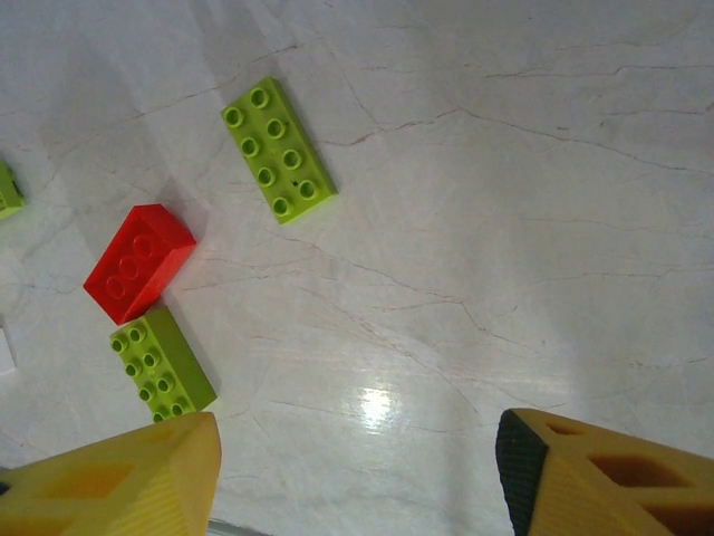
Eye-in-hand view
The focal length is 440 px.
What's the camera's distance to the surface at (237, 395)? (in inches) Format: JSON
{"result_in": 10.1}
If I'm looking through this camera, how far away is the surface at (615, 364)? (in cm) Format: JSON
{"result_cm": 19.0}
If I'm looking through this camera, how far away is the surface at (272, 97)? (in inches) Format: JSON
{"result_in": 8.0}
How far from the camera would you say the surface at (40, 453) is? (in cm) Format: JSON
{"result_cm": 32.7}
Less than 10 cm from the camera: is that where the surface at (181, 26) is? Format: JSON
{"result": false}
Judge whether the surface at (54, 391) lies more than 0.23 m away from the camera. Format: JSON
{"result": true}
